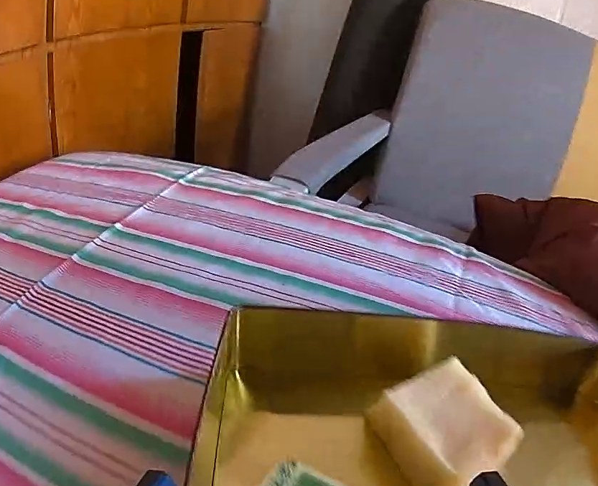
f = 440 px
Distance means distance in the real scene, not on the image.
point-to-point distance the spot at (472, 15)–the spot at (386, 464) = 95.0 cm.
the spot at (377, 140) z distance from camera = 88.9 cm.
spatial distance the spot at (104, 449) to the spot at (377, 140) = 80.0 cm.
